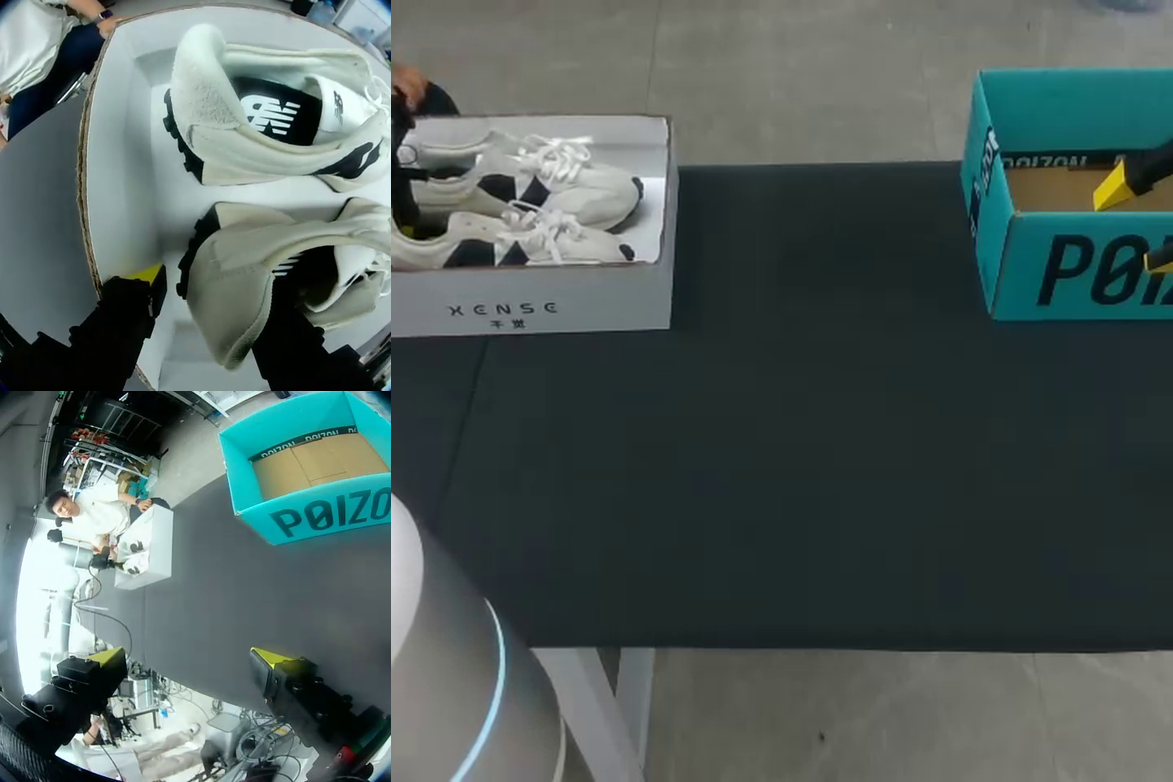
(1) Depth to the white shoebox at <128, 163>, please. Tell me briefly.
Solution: It's about 4.4 in away.
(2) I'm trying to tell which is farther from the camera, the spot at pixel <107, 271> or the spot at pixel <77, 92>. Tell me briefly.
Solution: The spot at pixel <77, 92> is further.
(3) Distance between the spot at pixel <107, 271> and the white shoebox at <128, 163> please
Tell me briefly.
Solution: It comes to 2.9 in.
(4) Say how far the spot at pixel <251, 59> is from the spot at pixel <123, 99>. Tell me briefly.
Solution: Roughly 3.5 in in a straight line.
